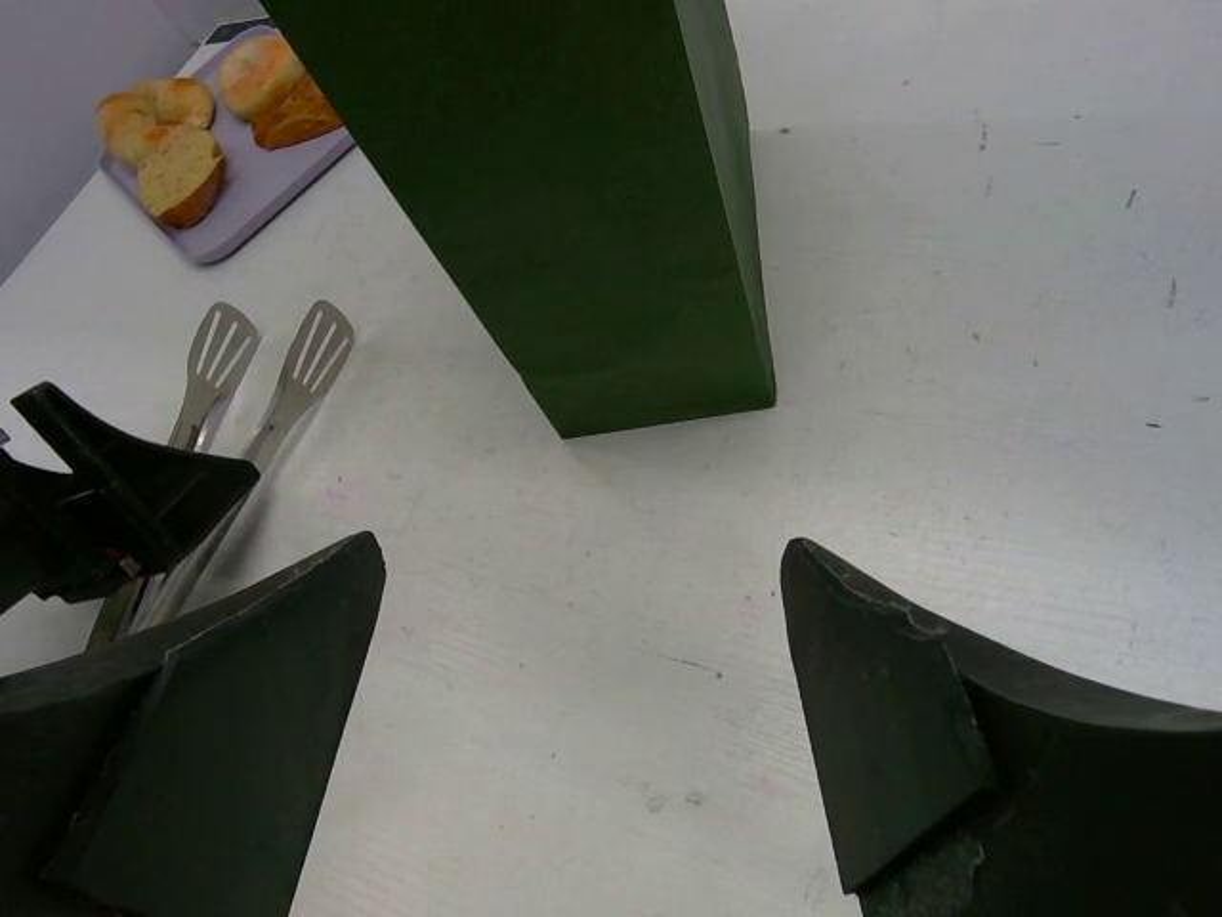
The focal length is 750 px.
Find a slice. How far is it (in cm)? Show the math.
Position in the image: (180, 176)
Edge pixels: (149, 212), (218, 143)
Size in the image = √((218 − 149)² + (212 − 143)²) = 98 px
Real size ≈ 8.3 cm
Distance from the camera = focal length × real size ÷ size in the image = 750 × 8.3 ÷ 98 = 63.5 cm
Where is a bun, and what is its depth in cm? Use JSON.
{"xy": [260, 67], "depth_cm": 66.6}
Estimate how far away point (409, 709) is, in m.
0.346
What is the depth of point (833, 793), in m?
0.117
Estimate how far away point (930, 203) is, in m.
0.390
